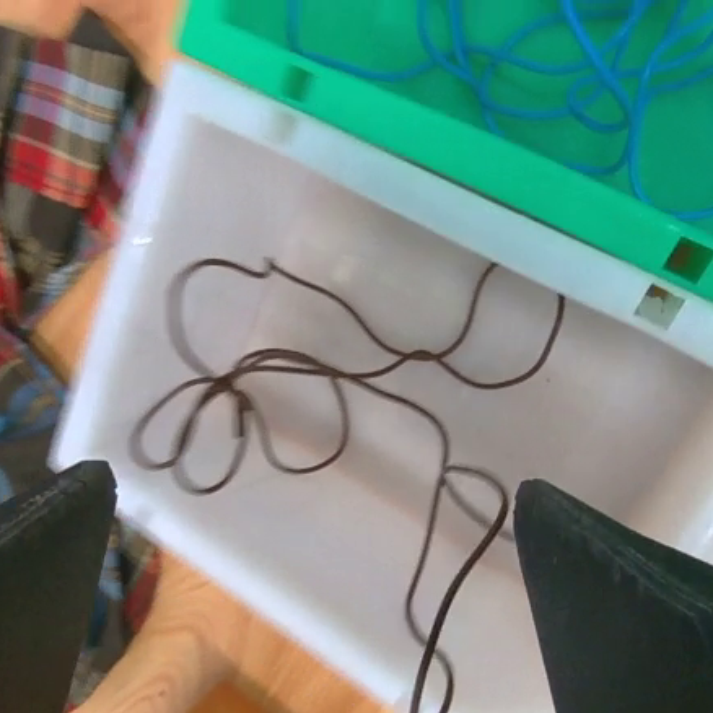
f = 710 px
How far apart are the jaw tips and the green bin seen at (x=524, y=179)? (Unit: centimeters) Roughly is fine. Answer in a sentence. Answer: The green bin seen at (x=524, y=179) sits 8 centimetres from the gripper's fingertips.
does the gripper need to shift left to line up with the white bin seen at (x=655, y=424)
(Y/N) Answer: N
What's the range from the camera to the white bin seen at (x=655, y=424)? (Unit: centimeters) Roughly is fine. Answer in a sentence. Answer: The camera sees the white bin seen at (x=655, y=424) at a depth of 21 centimetres.
